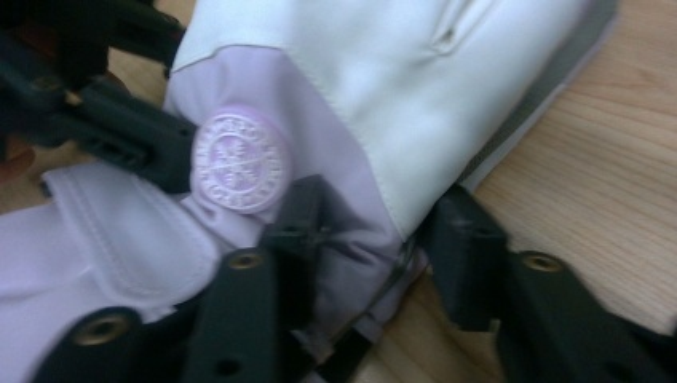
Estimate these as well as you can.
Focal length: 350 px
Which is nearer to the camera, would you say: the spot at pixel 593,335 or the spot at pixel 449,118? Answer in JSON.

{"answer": "spot at pixel 593,335"}

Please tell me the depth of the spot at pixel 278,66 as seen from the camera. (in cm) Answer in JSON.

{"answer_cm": 8.8}

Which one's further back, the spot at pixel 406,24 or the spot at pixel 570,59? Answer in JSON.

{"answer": "spot at pixel 570,59"}

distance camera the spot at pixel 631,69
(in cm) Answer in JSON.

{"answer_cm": 12.3}

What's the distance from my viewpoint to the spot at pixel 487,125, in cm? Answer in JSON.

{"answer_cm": 8.5}

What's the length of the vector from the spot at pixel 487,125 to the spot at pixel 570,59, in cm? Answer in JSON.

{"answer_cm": 5.4}

